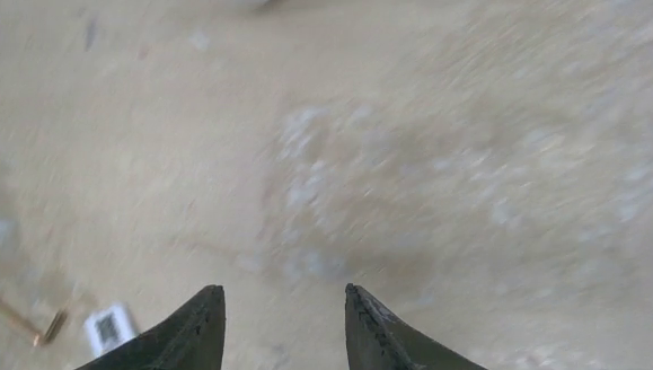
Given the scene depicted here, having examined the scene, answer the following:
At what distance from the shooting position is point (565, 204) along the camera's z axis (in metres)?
0.192

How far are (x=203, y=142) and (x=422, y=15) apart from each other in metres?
0.103

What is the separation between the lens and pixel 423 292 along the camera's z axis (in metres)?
0.200

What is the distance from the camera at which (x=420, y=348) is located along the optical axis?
94 mm

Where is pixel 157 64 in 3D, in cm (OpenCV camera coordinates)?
(-7.5, -5.3, 21.4)

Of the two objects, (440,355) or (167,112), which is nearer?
(440,355)

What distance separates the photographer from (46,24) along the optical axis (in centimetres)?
22.1

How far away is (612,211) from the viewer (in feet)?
0.621

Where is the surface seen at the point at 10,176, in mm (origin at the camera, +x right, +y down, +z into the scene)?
(-153, -4, 226)

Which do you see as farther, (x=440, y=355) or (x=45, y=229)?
(x=45, y=229)

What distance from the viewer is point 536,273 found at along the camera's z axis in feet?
0.635

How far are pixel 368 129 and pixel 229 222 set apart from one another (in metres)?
0.071

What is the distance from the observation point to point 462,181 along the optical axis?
197 millimetres

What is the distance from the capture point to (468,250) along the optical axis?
19.7 centimetres

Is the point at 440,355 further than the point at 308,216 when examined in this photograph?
No

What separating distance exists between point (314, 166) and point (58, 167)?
12.2cm

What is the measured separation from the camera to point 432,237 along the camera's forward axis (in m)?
0.199

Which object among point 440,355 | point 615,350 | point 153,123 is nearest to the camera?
point 440,355

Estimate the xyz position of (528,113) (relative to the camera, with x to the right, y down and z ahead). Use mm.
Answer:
(76, -27, 193)

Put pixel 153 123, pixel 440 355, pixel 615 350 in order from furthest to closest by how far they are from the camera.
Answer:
1. pixel 153 123
2. pixel 615 350
3. pixel 440 355

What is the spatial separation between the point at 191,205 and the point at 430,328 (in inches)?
4.49

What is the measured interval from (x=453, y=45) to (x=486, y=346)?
4.69 inches
